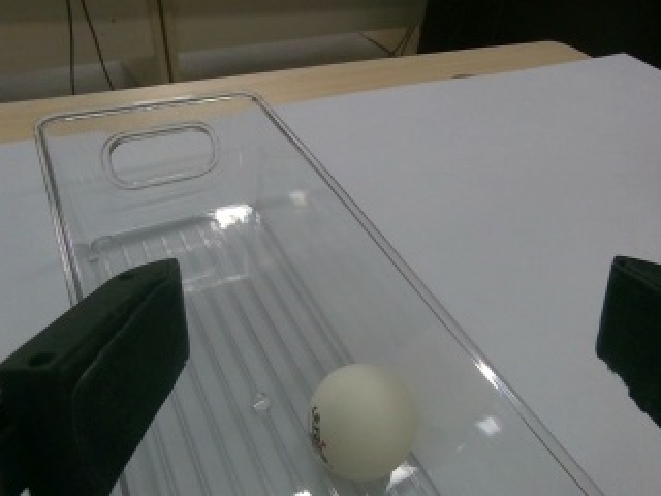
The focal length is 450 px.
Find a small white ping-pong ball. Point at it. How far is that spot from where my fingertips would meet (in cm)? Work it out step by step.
Where the fingertips would meet: pixel (385, 278), depth: about 11.4 cm
Small white ping-pong ball: pixel (364, 420), depth: about 15.1 cm
Forward = object depth - fingertip depth = 15.1 - 11.4 = 3.7 cm
Right of the fingertips: about -0.4 cm
Down from the fingertips: about 5.1 cm
Straight-line distance = sqrt(forward^2 + right^2 + down^2) = sqrt(3.7^2 + (-0.4)^2 + 5.1^2) = 6.3 cm
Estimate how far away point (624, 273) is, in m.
0.076
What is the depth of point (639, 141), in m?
0.412
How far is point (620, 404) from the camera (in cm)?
21.4
